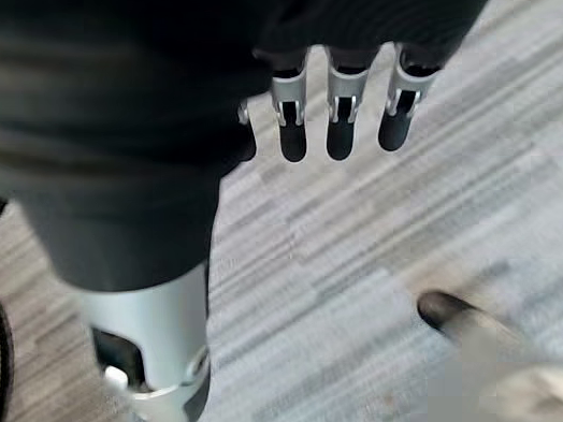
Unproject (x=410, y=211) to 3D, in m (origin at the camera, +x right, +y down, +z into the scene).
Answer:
(0.225, 0.000, 0.594)

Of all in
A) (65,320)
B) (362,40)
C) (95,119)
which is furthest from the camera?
(65,320)

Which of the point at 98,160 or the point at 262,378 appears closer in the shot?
the point at 98,160

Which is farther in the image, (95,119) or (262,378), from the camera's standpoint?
(262,378)

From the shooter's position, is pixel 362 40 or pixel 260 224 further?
pixel 260 224

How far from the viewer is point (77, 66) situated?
38 mm

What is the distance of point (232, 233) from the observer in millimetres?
680

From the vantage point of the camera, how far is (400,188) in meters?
0.611

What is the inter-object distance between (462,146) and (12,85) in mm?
666

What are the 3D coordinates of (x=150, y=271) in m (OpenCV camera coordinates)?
(-0.020, 0.009, 0.051)

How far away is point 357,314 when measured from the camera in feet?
1.881

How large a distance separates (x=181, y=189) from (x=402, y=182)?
24.09 inches

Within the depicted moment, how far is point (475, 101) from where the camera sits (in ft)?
2.021

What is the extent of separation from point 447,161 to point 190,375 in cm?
62.8

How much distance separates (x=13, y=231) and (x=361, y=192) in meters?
0.885

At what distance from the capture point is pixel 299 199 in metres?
0.660

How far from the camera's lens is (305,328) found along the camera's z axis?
589mm

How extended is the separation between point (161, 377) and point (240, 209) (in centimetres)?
63.2

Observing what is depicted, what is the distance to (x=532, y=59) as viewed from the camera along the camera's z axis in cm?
60.9

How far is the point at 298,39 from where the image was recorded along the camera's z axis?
0.058 m

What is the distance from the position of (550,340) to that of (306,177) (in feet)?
1.501

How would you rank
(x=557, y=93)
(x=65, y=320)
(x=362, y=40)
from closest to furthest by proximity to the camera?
1. (x=362, y=40)
2. (x=557, y=93)
3. (x=65, y=320)

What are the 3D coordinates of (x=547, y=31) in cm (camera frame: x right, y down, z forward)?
(46.7, -31.5, 61.4)
